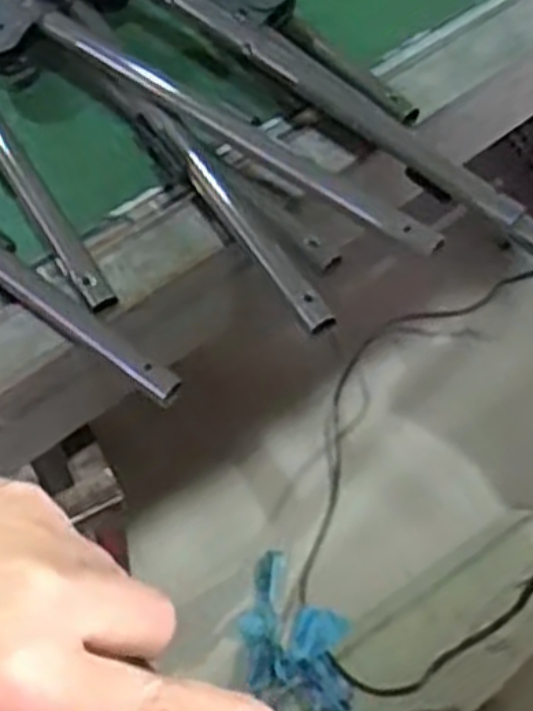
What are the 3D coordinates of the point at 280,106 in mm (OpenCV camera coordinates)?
(11, -182, 728)

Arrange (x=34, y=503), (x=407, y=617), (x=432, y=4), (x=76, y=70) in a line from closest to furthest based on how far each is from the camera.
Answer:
(x=34, y=503), (x=76, y=70), (x=432, y=4), (x=407, y=617)

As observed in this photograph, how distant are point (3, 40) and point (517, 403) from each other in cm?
103.6

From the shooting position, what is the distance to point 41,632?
0.913 ft

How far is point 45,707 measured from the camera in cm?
27.9

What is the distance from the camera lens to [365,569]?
1432 mm

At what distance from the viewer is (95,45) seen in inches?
27.91

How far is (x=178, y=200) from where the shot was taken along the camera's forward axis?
0.678 metres

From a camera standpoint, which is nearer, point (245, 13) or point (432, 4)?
point (245, 13)

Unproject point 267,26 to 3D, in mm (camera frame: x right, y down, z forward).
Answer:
(2, -241, 725)

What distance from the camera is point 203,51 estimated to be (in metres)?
0.763

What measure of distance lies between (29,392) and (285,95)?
11.41 inches

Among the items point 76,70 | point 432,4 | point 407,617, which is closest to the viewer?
point 76,70

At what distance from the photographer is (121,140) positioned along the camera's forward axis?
2.325 ft

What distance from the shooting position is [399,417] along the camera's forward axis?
5.149ft

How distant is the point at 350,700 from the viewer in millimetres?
1237

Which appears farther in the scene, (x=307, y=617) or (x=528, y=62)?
(x=307, y=617)

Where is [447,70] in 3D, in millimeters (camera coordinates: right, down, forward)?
(137, -214, 754)

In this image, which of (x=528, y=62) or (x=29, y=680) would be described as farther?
(x=528, y=62)

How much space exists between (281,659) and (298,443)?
0.330 metres

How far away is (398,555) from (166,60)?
870mm

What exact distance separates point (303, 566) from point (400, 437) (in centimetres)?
25.3

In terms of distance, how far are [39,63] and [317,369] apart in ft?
3.152
